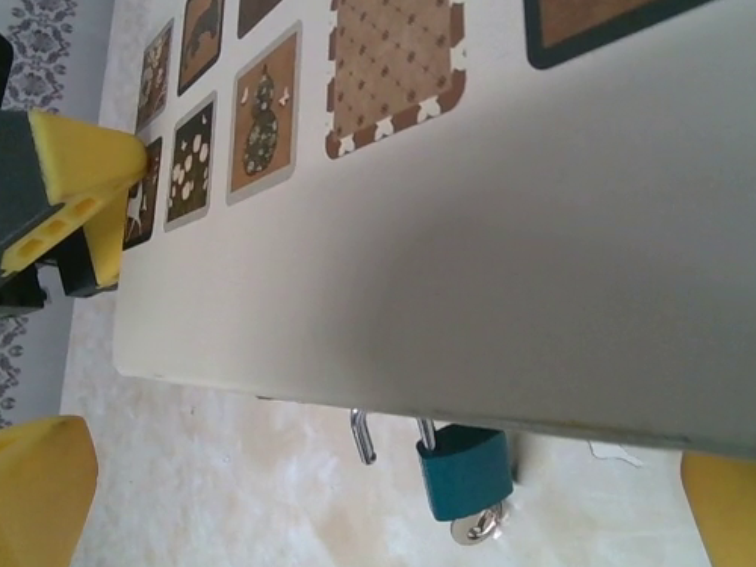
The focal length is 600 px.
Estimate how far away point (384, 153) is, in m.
0.106
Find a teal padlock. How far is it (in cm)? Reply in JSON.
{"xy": [464, 460], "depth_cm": 15.9}
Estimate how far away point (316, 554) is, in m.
0.244
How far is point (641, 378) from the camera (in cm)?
6.4
